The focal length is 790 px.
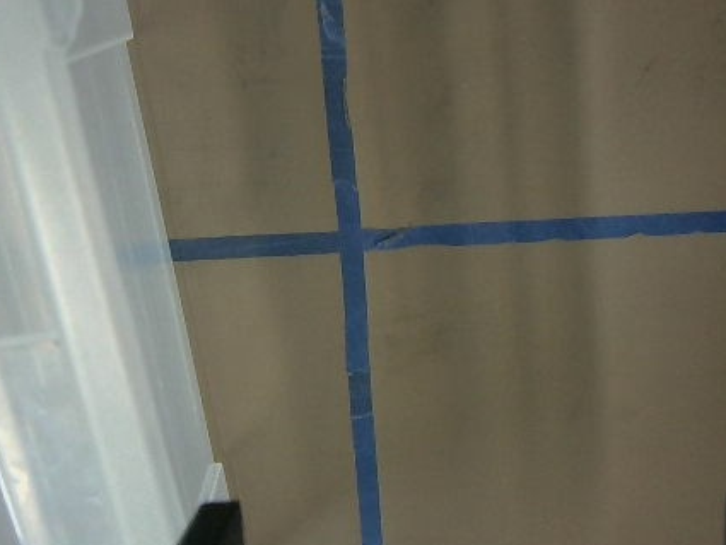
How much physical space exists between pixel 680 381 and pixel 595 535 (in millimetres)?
89

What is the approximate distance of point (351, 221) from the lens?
33.2cm

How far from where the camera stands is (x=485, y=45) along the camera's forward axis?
0.30m

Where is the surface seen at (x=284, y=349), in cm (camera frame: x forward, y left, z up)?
(35.5, 3.4, -3.4)

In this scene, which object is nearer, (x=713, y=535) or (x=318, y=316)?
(x=318, y=316)

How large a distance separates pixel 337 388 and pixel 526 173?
12.8cm

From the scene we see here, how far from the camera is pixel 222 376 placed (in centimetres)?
36.1

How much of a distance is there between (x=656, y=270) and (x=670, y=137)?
0.06 metres

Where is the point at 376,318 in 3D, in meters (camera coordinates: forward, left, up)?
(0.348, -0.006, -0.020)

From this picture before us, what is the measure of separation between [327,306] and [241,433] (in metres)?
0.07

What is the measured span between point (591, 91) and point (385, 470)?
0.20m

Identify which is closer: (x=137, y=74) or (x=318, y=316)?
(x=137, y=74)

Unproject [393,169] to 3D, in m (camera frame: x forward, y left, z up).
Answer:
(0.324, -0.013, 0.042)

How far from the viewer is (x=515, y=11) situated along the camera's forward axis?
29.9 cm

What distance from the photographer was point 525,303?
0.34 metres

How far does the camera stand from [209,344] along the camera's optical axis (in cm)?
35.5

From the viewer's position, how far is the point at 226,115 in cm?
31.9

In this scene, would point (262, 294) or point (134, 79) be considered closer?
point (134, 79)

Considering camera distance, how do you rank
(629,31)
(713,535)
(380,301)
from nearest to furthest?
(629,31) < (380,301) < (713,535)

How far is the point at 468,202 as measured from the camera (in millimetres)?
327

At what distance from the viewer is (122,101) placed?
1.035 ft

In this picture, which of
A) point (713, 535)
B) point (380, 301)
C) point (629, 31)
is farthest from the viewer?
point (713, 535)

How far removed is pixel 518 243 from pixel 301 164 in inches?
3.79
